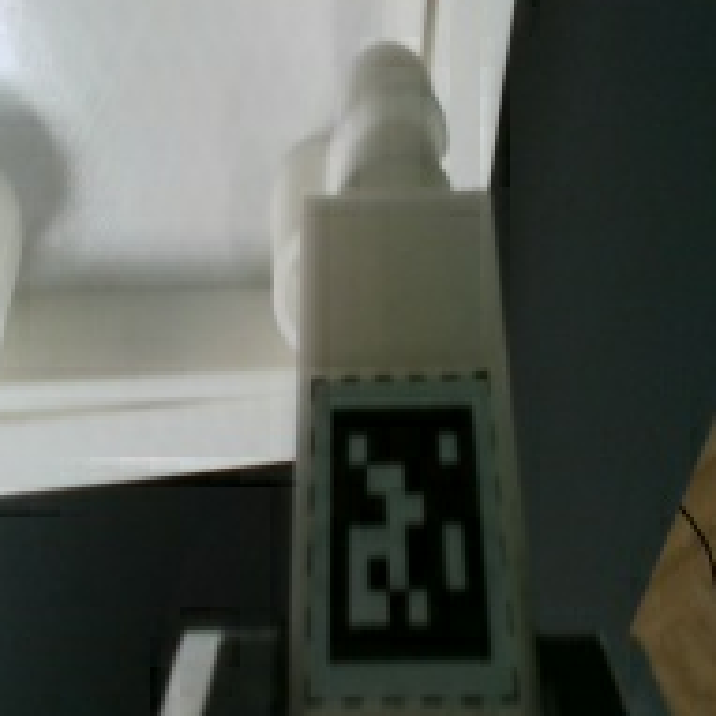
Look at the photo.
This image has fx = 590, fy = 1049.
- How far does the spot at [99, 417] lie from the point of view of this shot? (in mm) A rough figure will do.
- roughly 203 mm
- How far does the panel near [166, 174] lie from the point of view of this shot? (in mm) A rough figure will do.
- roughly 197 mm
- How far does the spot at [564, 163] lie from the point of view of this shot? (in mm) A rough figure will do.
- roughly 216 mm
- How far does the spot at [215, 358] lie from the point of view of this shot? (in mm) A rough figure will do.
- roughly 203 mm
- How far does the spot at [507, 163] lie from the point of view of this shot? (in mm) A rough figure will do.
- roughly 213 mm
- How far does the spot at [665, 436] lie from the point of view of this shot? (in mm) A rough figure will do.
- roughly 288 mm
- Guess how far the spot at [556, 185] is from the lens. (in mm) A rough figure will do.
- roughly 220 mm
